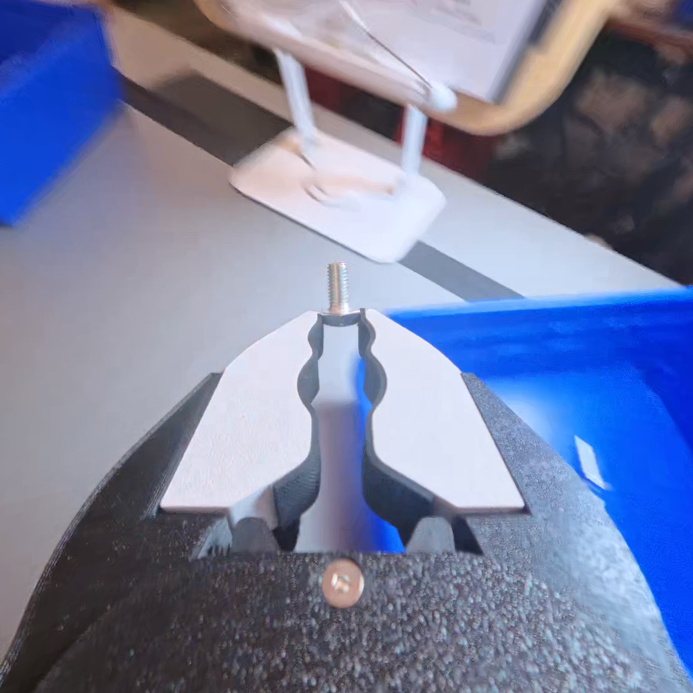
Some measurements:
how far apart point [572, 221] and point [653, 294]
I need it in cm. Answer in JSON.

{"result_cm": 160.9}

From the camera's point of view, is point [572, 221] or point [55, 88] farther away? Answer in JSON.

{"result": "point [572, 221]"}

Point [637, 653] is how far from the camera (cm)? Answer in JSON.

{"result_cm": 4.8}

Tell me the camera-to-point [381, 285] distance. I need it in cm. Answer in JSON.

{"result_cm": 36.0}

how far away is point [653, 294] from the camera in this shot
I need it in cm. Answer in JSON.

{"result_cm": 24.9}

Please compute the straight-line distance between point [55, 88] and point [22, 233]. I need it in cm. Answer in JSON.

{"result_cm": 16.0}

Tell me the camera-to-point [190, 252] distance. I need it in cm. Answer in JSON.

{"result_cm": 35.5}

